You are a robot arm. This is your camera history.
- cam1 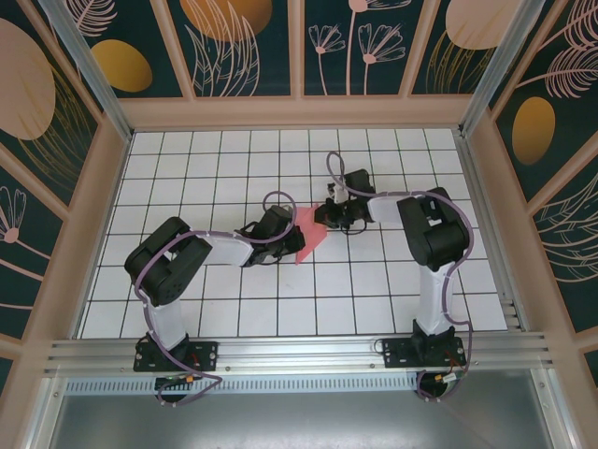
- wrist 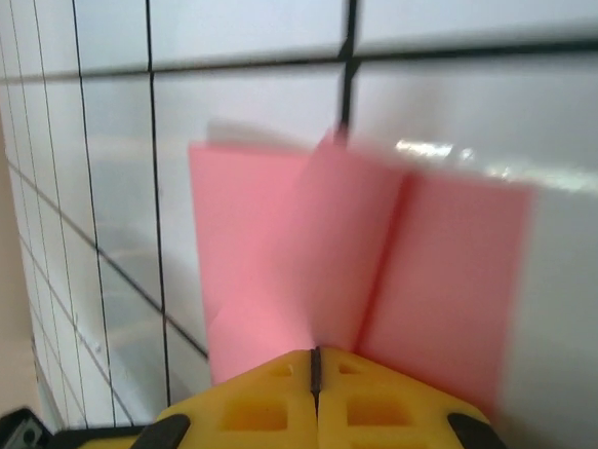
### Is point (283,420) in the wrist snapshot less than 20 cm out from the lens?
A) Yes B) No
A

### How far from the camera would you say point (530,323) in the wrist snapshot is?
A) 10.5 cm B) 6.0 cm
B

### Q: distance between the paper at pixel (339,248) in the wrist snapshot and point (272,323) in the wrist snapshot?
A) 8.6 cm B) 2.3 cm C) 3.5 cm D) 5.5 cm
C

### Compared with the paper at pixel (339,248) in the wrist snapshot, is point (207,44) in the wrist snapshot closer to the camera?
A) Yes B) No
B

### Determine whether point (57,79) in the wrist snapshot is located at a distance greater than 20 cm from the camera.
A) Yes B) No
A

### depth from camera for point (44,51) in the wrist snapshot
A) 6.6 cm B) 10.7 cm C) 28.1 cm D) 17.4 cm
C

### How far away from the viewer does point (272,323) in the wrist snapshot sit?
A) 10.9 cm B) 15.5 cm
A

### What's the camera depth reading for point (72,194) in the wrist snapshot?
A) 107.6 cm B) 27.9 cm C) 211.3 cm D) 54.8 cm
B

